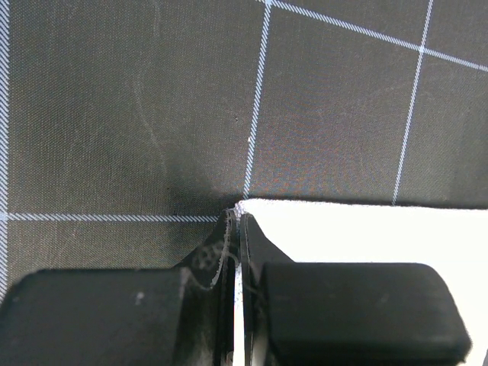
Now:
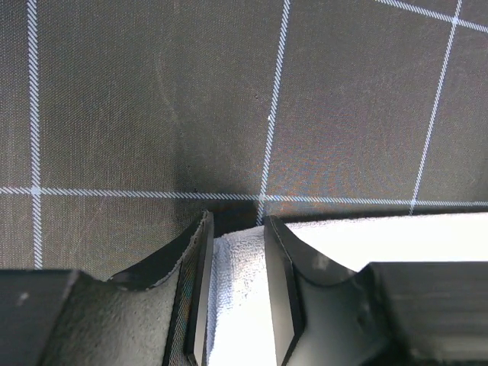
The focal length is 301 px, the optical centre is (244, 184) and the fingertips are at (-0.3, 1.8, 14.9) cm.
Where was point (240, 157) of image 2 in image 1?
[220, 179]
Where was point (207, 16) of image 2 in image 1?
[187, 39]
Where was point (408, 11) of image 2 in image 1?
[379, 39]
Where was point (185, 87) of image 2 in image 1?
[165, 109]
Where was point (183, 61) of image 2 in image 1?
[162, 83]
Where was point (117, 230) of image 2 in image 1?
[91, 257]
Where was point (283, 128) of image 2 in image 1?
[263, 150]
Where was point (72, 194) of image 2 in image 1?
[43, 219]
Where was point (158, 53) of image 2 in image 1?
[137, 75]
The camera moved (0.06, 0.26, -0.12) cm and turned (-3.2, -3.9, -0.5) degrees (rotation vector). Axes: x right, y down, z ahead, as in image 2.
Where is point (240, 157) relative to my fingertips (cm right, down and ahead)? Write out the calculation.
Match in image 1: (220, 179)
Lens distortion: small
With the camera's turn undone = (220, 179) rotated by (3.2, 3.9, 0.5) degrees = (241, 162)
Disparity in y = 162 - 157 = 5 px, too small to triangulate
Depth by eye ≈ 15.1 cm
Right of the camera = (x - centre x) * depth / focal length = (240 - 244) * 15.1 / 301 = -0.2 cm
Down from the camera = (y - centre y) * depth / focal length = (157 - 184) * 15.1 / 301 = -1.4 cm
Offset = (right, down, depth) - fingertips = (-0.2, -1.4, 15.1) - (-0.3, 1.8, 14.9) = (0.1, -3.2, 0.2) cm
Is that point where the fingertips would close? no
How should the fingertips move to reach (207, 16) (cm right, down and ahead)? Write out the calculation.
Match in image 1: (187, 39)
Lens distortion: small
With the camera's turn undone = (187, 39) rotated by (3.2, 3.9, 0.5) degrees = (208, 19)
Disparity in y = 19 - 16 = 3 px, too small to triangulate
Depth by eye ≈ 13.2 cm
Right of the camera = (x - centre x) * depth / focal length = (207 - 244) * 13.2 / 301 = -1.6 cm
Down from the camera = (y - centre y) * depth / focal length = (16 - 184) * 13.2 / 301 = -7.4 cm
Offset = (right, down, depth) - fingertips = (-1.6, -7.4, 13.2) - (-0.3, 1.8, 14.9) = (-1.3, -9.2, -1.7) cm
Is that point where the fingertips would close? no
